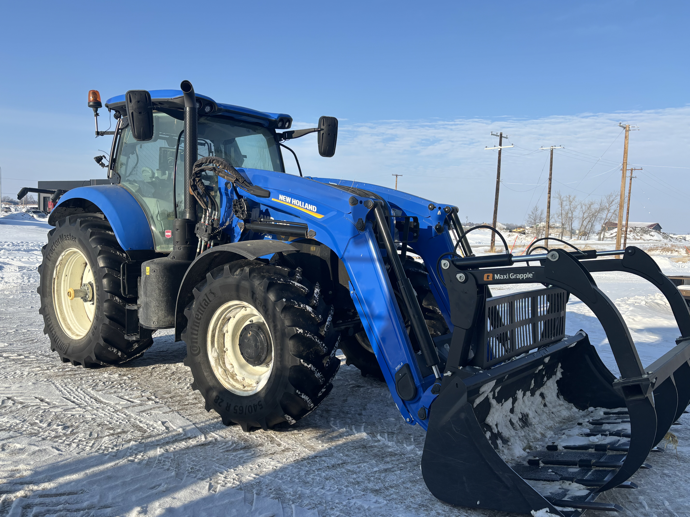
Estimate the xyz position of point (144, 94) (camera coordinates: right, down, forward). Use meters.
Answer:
(-1.55, -1.28, 4.17)

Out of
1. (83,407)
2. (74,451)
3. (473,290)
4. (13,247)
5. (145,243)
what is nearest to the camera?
(473,290)

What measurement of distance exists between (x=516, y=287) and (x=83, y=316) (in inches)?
397

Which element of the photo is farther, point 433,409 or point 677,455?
point 677,455

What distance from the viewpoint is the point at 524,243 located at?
146 ft

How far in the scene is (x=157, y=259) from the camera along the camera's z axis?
15.0ft

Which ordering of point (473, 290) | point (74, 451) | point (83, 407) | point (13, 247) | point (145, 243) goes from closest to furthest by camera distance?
point (473, 290) < point (74, 451) < point (83, 407) < point (145, 243) < point (13, 247)

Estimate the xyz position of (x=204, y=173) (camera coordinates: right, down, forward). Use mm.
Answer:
(-1247, -757, 4766)

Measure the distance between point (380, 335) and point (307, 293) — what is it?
595mm

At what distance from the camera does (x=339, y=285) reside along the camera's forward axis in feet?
13.8

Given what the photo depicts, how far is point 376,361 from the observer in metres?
5.17

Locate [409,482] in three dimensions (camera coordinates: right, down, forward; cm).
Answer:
(37, 130, 312)

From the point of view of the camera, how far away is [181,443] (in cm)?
358

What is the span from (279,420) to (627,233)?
7368 cm

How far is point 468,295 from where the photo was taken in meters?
2.91

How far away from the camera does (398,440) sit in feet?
12.3

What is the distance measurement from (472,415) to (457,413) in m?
0.08

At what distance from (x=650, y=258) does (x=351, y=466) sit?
2.21 meters

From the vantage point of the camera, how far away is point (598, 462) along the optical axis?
9.93ft

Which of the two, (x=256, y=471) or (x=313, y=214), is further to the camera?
(x=313, y=214)

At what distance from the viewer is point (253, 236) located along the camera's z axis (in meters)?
4.52

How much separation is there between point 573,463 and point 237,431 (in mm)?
2204

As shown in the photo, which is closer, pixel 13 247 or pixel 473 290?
pixel 473 290
